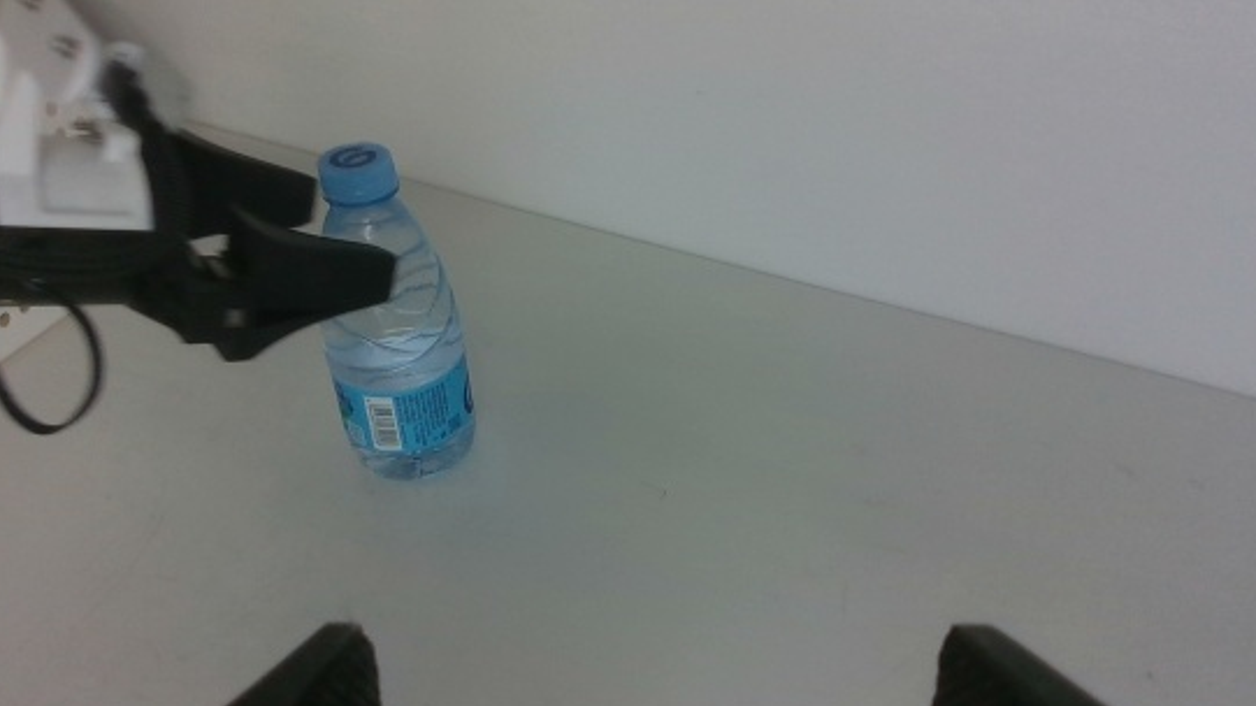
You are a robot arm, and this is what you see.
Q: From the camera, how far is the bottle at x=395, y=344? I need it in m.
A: Maybe 0.479 m.
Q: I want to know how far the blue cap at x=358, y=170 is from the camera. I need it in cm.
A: It's roughly 43.7 cm from the lens.
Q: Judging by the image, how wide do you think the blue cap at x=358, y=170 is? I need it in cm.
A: Maybe 3.1 cm.
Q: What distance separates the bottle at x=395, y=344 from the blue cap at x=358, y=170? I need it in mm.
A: Roughly 81 mm.
